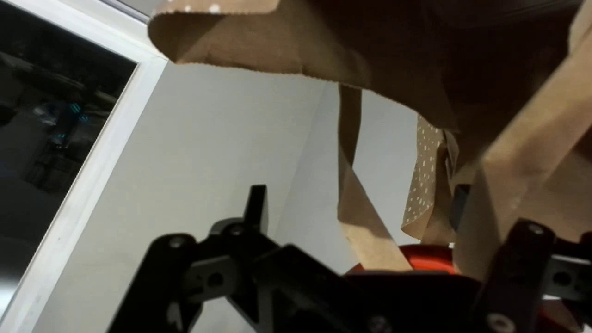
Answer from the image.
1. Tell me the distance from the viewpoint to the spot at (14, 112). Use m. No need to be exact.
The distance between the lens and the spot at (14, 112) is 2.34 metres.
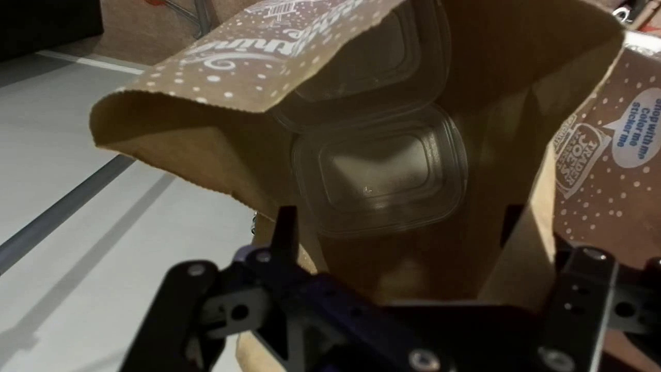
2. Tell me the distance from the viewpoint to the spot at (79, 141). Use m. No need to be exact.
The distance between the lens and the spot at (79, 141) is 1.02 metres.
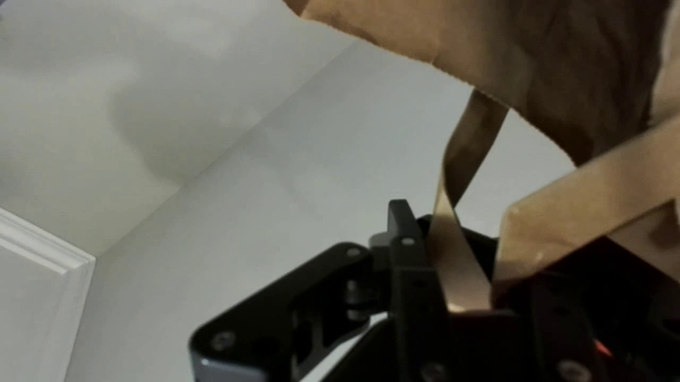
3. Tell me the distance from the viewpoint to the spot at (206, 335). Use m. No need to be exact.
The distance between the lens and the spot at (206, 335) is 0.09 metres.
